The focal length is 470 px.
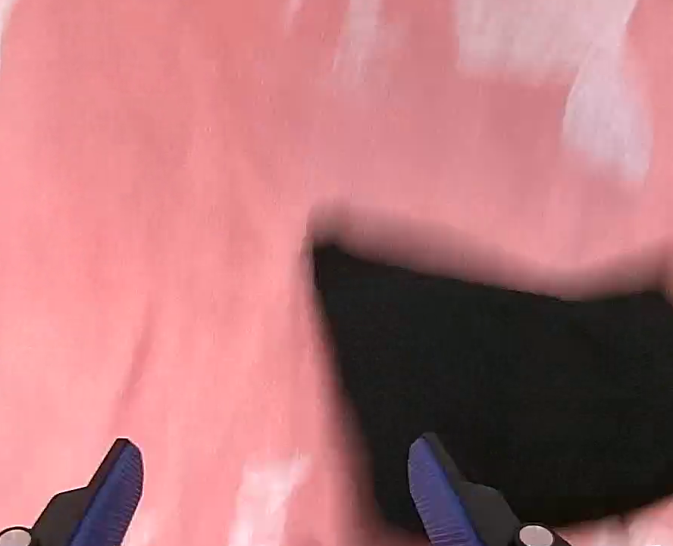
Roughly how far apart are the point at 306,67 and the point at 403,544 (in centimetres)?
32.6

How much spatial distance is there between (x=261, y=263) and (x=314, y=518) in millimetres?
168

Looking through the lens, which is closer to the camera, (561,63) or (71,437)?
(71,437)

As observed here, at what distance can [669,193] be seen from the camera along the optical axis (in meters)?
0.364

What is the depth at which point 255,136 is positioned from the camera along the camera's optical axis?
0.330 metres

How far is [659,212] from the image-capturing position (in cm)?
36.3

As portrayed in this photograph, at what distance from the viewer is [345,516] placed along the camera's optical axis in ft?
0.688

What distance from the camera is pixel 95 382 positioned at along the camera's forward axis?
0.837 feet

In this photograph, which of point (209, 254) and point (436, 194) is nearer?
point (209, 254)

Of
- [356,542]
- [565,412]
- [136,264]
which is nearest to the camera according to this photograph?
[356,542]

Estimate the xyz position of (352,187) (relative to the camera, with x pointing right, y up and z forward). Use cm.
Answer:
(1.2, 6.2, 33.7)

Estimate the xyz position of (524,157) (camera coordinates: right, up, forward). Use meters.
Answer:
(0.157, 0.098, 0.362)

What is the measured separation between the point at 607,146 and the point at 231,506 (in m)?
0.417

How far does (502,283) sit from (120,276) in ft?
0.829

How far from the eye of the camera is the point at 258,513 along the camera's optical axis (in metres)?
0.206

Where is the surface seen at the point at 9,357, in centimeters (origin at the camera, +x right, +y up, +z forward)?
(-22.6, -5.4, 26.5)

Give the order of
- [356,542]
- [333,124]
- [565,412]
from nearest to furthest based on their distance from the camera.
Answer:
[356,542] → [565,412] → [333,124]

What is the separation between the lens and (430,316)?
9.79 inches

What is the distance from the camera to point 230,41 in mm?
328

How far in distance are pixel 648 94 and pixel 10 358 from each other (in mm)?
595

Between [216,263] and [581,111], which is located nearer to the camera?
[216,263]

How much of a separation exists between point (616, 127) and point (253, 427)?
0.404m

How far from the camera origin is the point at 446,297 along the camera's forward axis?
26.2 centimetres
